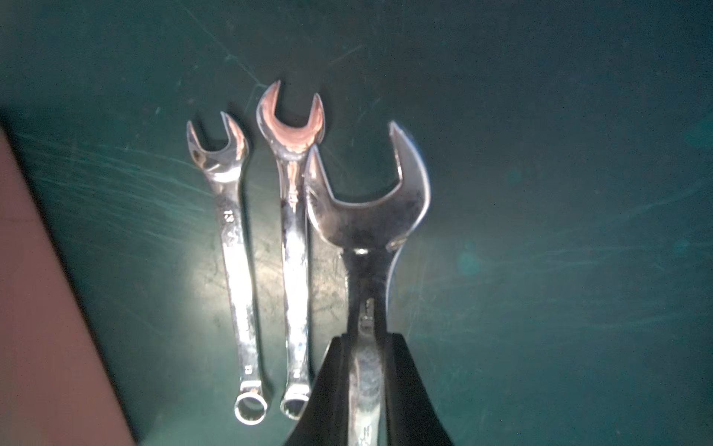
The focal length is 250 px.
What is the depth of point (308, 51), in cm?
9.9
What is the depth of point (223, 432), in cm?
16.3
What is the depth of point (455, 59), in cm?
10.0
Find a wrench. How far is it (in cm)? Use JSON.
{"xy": [221, 164], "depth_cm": 11.0}
